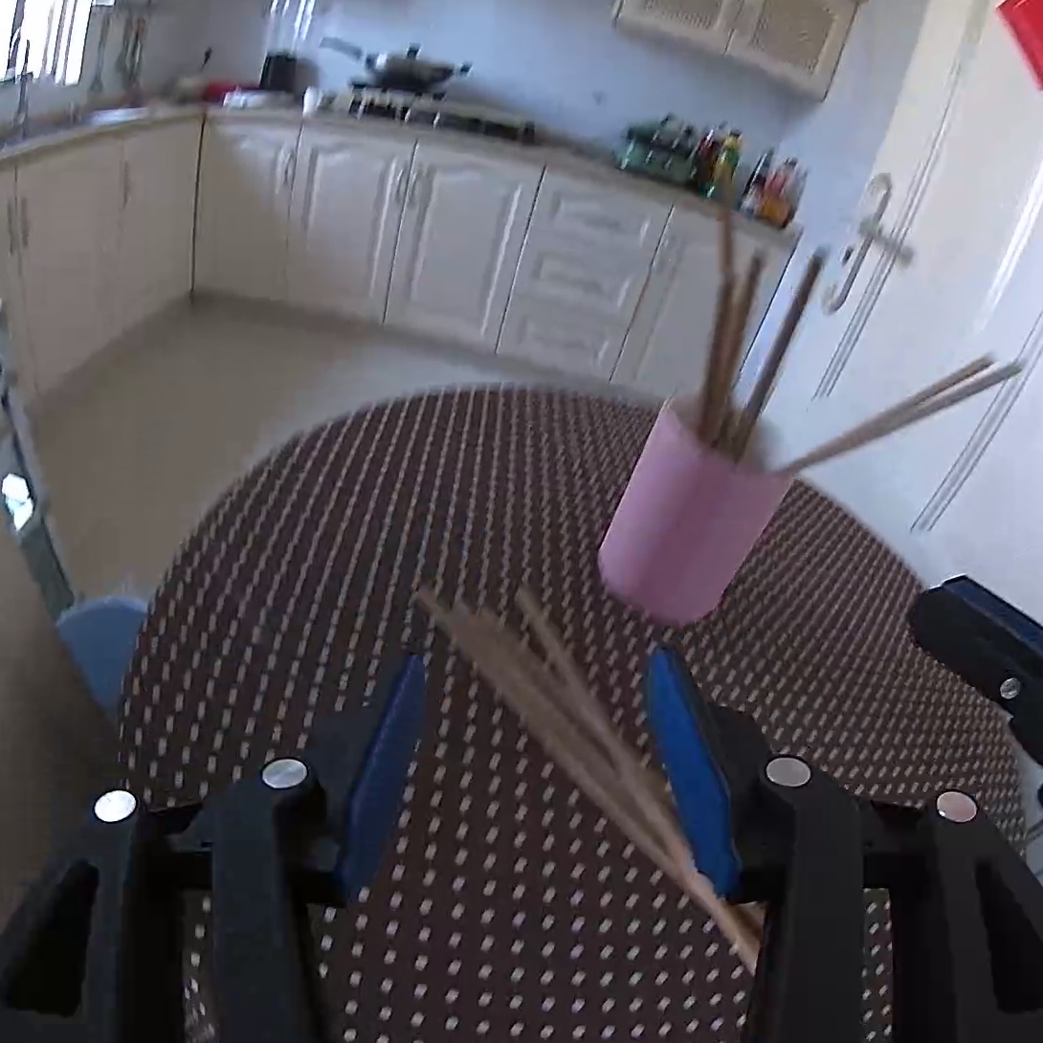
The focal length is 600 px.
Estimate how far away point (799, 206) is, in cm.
162.5
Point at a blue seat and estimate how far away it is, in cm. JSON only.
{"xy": [99, 632], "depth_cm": 66.2}
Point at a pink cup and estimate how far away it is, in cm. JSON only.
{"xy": [694, 511], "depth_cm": 28.7}
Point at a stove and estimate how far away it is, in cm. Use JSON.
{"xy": [365, 100], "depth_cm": 157.9}
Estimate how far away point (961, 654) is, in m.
0.127
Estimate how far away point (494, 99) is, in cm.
181.0
